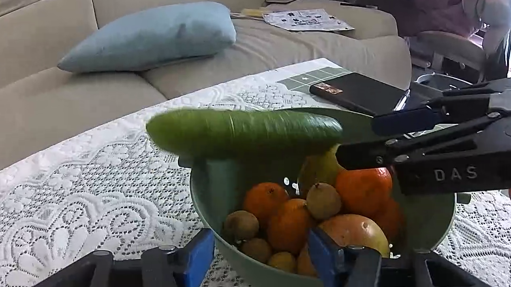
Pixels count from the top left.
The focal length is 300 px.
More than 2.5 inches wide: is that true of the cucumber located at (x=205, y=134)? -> Nope.
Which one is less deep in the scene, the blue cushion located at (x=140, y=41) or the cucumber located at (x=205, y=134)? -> The cucumber.
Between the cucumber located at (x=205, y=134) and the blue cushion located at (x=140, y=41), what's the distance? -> Around 22.2 inches.
